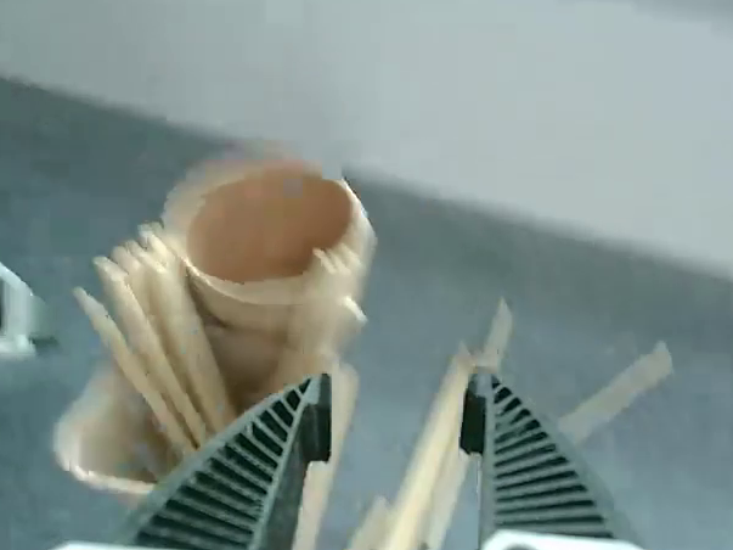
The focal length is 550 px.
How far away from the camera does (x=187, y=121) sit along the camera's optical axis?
20.26 inches

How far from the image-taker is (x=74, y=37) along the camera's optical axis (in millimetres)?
522

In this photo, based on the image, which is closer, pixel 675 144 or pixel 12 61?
pixel 675 144

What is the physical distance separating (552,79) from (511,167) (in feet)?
0.27

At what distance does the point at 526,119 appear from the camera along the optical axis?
428 mm

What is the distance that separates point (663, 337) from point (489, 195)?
0.589ft

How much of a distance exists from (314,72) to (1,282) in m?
0.29

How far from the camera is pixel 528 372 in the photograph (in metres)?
0.38

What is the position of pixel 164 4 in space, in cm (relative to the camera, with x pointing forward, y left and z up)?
(46.6, 17.0, 22.8)

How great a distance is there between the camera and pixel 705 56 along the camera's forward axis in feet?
1.17

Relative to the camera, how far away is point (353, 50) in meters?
0.43

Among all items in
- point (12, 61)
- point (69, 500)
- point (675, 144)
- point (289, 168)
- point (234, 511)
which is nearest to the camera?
point (234, 511)

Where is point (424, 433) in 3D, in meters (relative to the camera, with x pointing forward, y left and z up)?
(0.341, -0.036, -0.099)

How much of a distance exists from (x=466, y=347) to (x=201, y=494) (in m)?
0.31

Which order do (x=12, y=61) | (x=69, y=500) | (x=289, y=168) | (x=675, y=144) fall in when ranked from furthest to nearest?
1. (x=12, y=61)
2. (x=675, y=144)
3. (x=69, y=500)
4. (x=289, y=168)

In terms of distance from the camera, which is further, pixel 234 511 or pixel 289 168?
pixel 289 168

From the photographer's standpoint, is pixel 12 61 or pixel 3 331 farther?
pixel 12 61

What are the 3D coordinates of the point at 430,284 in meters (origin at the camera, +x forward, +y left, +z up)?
(0.418, -0.049, -0.007)

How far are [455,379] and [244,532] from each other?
299mm

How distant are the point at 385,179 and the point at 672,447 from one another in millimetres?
299

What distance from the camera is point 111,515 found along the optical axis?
29.8 centimetres

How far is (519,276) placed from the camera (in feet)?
1.41

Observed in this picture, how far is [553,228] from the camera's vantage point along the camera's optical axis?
46.6 cm
